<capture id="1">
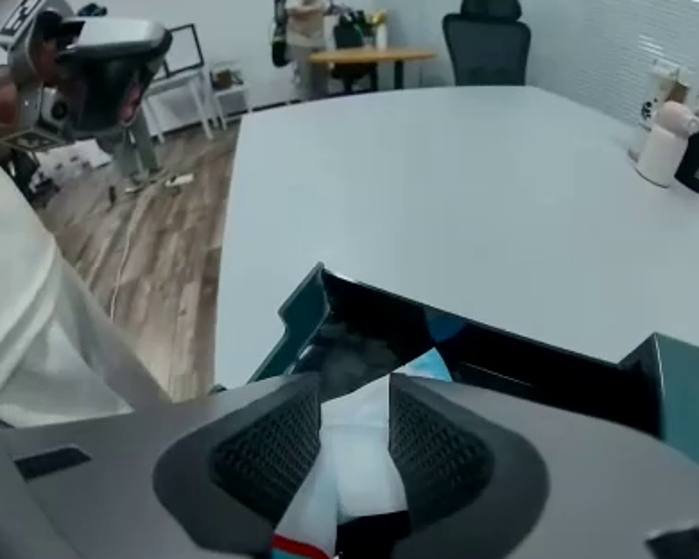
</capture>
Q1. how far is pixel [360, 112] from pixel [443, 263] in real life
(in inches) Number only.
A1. 17.8

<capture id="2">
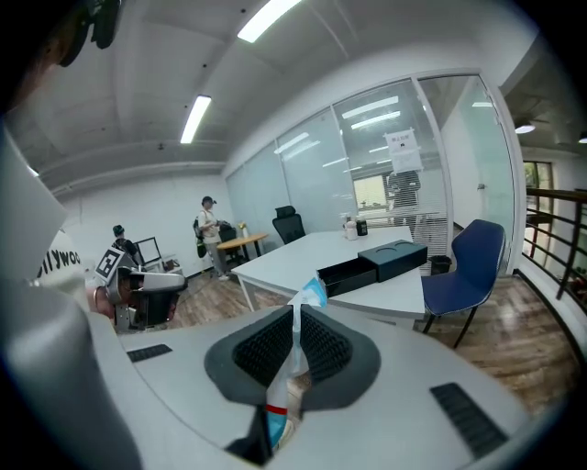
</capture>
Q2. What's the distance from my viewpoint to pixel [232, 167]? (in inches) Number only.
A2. 122.0

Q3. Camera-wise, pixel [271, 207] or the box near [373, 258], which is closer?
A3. box near [373, 258]

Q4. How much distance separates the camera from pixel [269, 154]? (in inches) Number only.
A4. 91.1

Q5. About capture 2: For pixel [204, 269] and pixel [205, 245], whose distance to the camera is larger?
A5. pixel [204, 269]

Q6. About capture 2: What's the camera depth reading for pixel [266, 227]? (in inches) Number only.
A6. 112.2

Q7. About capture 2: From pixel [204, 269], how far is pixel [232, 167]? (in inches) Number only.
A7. 105.1

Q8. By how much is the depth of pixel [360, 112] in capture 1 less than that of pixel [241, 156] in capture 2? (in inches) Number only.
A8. 89.3

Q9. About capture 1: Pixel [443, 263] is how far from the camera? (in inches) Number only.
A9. 9.0

